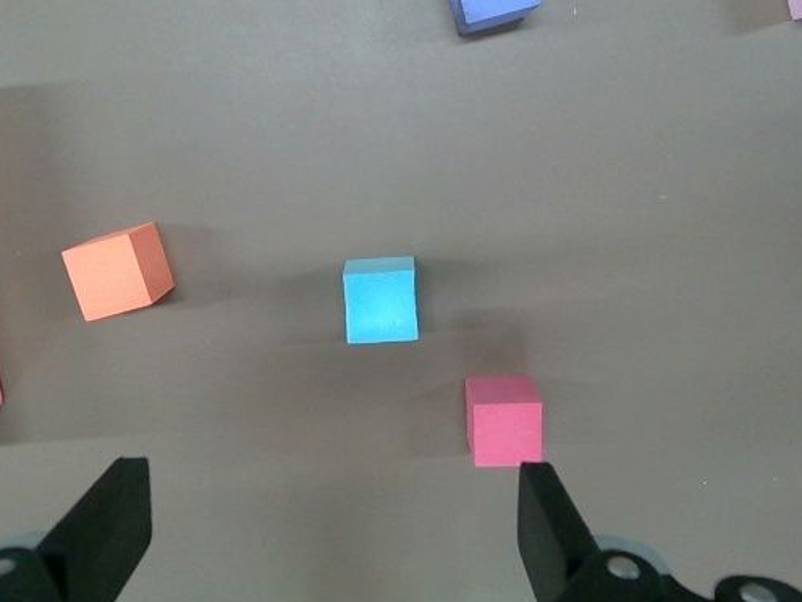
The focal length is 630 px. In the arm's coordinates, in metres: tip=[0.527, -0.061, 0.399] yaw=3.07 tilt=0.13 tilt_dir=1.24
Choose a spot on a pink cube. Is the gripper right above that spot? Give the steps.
Pink cube: at (503, 405)
Going straight down, the gripper lands at: (379, 213)
Gap right in the image ~ 0.103 m
Gap up in the image ~ -0.153 m
Image right, in the arm's axes = (cos(yaw), sin(yaw)) = (cos(3.07), sin(3.07)) = (-0.997, 0.072)
Image up, in the arm's axes = (-sin(yaw), cos(yaw)) = (-0.072, -0.997)
Move = gap right * image right + gap up * image up = 0.103 * (-0.997, 0.072) + (-0.153) * (-0.072, -0.997) = (-0.092, 0.160) m
Target = tip + move = (0.527, -0.061) + (-0.092, 0.160) = (0.435, 0.099) m
Distance to move = sqrt((-0.092)**2 + 0.160**2) = 0.185 m
Lined up (within 0.02 m)? 0.185 >= 0.02, so no
